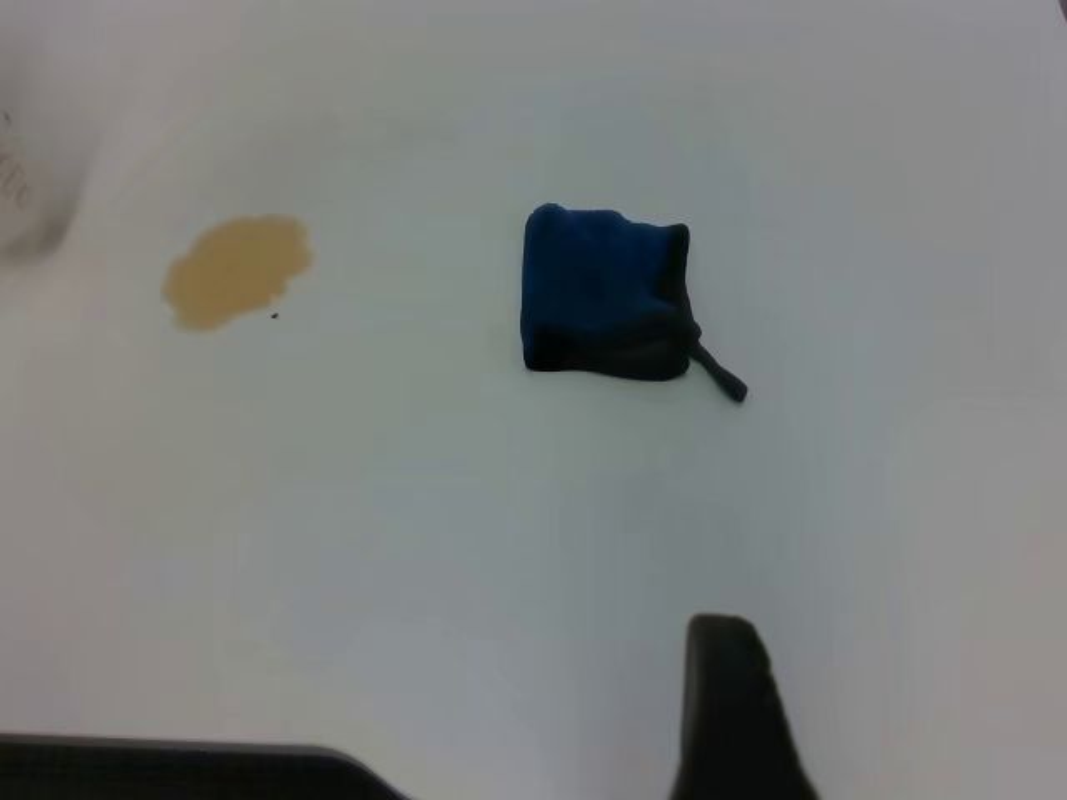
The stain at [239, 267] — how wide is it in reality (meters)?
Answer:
0.091 m
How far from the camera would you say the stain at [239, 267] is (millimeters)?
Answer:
618 mm
